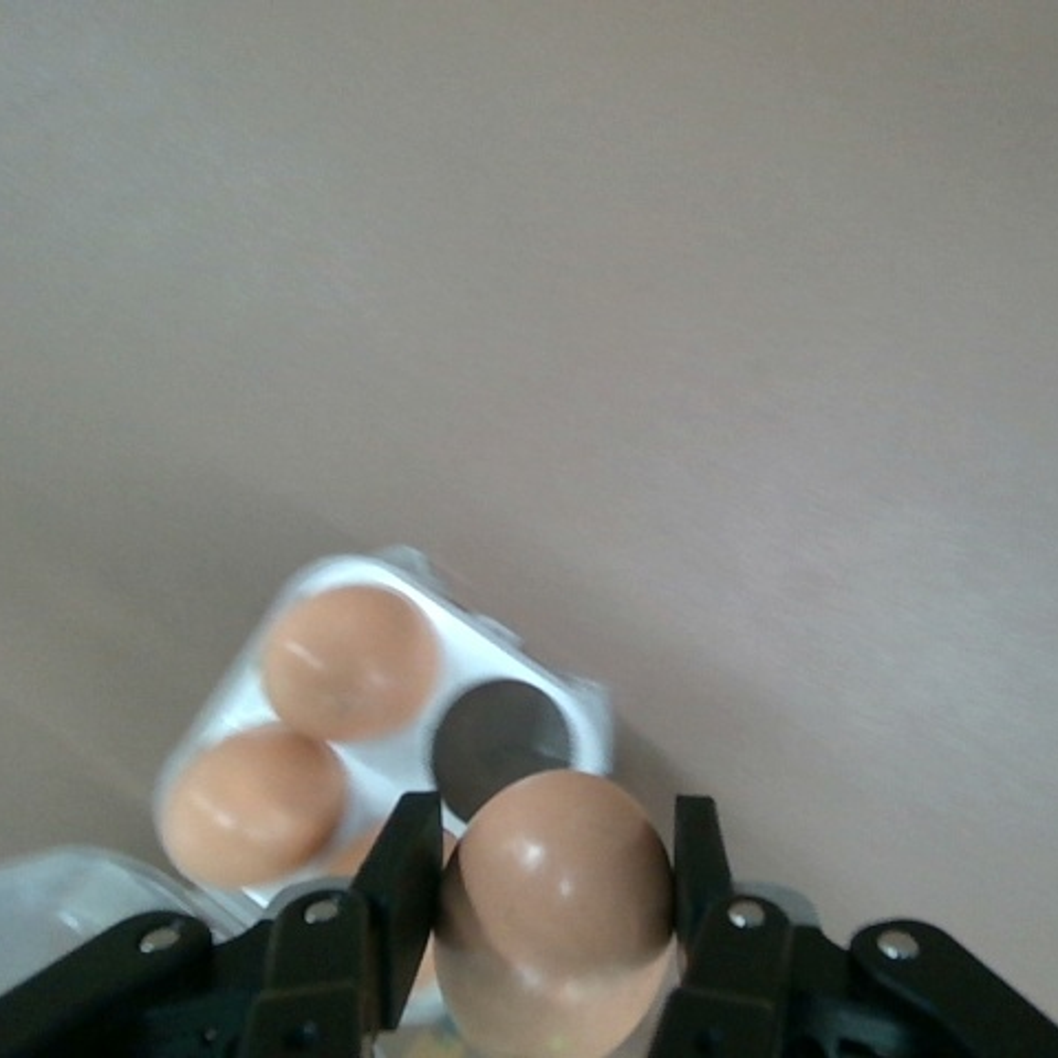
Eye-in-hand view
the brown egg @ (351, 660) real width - 0.05 m
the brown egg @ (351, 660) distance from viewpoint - 0.23 m
